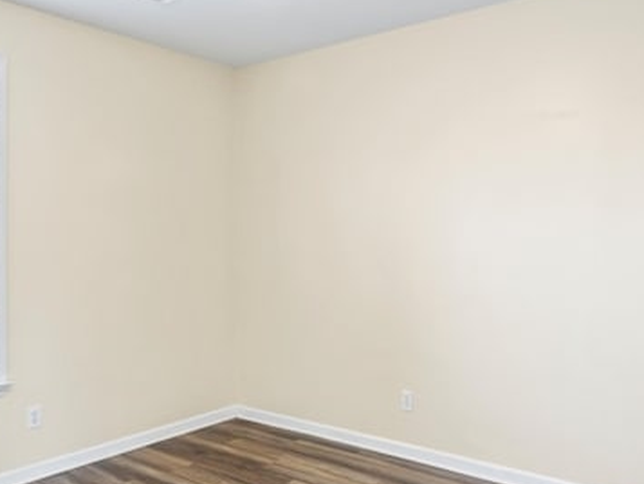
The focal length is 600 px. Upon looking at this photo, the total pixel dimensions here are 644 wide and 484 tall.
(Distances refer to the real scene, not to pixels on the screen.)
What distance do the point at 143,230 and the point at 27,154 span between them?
2.94 ft

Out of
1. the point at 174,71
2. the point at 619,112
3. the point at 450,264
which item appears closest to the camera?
the point at 619,112

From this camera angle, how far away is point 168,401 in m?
4.42

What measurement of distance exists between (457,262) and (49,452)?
2.76m

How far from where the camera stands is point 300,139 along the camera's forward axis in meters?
4.47

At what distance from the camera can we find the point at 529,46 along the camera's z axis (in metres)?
3.35

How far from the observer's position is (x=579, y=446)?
10.4 feet

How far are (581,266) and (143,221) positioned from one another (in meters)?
2.87

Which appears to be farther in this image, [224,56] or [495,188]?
[224,56]

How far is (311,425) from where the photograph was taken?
4.39 meters

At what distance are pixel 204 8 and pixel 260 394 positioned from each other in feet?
9.28

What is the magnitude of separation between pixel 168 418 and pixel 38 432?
944 mm

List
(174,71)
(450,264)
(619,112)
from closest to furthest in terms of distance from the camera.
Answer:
(619,112) < (450,264) < (174,71)

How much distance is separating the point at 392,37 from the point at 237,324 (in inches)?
98.5

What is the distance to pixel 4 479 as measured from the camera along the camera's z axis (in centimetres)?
351

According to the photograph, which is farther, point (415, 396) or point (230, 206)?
point (230, 206)

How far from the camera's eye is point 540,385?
3322 millimetres

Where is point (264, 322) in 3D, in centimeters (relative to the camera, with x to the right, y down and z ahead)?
(-45, 63, 470)

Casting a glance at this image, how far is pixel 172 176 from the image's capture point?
14.5 ft

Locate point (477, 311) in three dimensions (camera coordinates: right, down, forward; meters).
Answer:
(0.94, 0.42, 3.57)

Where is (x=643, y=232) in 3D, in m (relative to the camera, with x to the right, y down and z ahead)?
(1.64, -0.05, 2.98)

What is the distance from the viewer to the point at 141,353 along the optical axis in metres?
4.24

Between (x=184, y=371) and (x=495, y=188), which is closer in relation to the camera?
(x=495, y=188)
